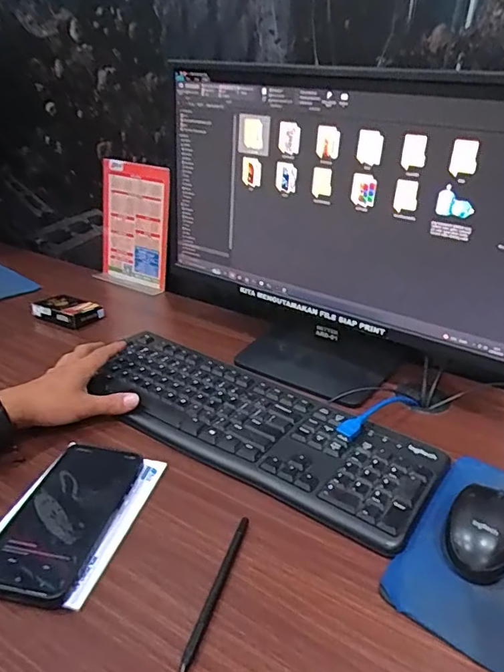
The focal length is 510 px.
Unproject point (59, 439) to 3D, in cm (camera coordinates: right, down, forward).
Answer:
(-20.8, 11.2, 55.5)

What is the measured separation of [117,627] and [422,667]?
215mm

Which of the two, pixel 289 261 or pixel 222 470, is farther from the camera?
pixel 289 261

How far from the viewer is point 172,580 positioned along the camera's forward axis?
15.91 inches

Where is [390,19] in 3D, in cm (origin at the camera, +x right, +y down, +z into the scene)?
(17.2, -39.5, 64.1)

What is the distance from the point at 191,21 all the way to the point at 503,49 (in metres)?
0.44

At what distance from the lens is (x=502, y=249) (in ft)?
1.74

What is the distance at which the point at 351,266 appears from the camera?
2.125 feet

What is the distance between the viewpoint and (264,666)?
347mm

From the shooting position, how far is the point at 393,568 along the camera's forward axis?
413 mm

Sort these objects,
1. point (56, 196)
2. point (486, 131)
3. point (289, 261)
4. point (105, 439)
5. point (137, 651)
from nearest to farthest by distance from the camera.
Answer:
point (137, 651) → point (486, 131) → point (105, 439) → point (289, 261) → point (56, 196)

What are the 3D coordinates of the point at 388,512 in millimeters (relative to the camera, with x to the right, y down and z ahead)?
(119, 154, 448)

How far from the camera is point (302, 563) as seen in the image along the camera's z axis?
421 mm

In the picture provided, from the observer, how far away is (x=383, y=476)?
1.600ft

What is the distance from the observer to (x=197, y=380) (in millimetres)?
631

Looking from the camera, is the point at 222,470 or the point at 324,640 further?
the point at 222,470

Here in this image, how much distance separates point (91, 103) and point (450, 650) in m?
0.94

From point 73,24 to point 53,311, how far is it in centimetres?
53.1

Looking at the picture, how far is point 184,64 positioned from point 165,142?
0.19 metres

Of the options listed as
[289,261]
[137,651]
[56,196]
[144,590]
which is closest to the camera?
[137,651]

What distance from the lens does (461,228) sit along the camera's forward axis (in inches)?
21.24

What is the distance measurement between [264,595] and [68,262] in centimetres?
85.6
